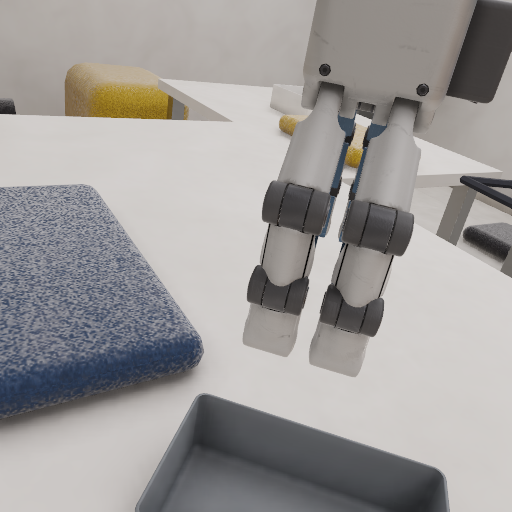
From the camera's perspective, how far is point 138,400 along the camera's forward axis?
506mm

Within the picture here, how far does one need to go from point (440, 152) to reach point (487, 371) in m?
1.622

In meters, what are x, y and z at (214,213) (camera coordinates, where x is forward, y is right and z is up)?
(0.972, -0.084, 0.086)

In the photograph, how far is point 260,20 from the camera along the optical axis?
444.4 cm

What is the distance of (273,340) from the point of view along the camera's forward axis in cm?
19.0

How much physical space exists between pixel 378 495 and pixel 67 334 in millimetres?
341

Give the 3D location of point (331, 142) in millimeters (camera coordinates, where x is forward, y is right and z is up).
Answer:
(174, 27, 41)

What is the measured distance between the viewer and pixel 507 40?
0.589ft

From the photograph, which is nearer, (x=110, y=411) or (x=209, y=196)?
(x=110, y=411)

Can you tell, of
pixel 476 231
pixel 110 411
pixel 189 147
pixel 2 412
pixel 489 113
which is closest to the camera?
pixel 2 412

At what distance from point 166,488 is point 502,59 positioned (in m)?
0.381

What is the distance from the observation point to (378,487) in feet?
1.395

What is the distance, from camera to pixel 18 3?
345.9 centimetres

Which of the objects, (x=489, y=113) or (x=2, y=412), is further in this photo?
(x=489, y=113)

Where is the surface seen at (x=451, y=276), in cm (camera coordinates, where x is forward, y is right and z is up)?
(89.3, 36.2, -3.8)

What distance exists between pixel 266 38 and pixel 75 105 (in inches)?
88.20

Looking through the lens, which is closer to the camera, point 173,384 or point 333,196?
point 333,196

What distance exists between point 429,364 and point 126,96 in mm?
2625

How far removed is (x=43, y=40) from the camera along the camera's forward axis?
3646 millimetres

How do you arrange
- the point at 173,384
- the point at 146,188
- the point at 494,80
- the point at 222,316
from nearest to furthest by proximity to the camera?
the point at 494,80, the point at 173,384, the point at 222,316, the point at 146,188

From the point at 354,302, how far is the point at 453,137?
16.147ft

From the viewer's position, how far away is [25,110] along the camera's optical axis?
3.809 meters

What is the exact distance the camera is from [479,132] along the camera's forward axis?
4.358 meters
